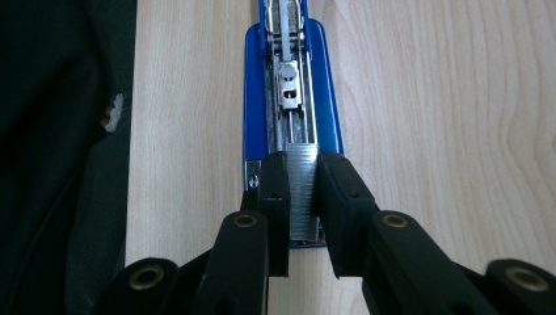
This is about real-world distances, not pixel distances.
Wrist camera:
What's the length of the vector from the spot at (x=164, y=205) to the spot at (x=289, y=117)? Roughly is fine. 0.09 m.
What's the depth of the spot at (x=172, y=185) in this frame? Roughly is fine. 0.17 m.
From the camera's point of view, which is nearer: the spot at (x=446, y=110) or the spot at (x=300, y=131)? The spot at (x=300, y=131).
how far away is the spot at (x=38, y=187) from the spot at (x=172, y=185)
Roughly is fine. 0.12 m.
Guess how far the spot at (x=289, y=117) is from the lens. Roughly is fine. 0.14 m.
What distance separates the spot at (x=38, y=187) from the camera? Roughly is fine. 0.21 m.
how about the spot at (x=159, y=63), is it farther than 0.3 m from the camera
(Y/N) N.
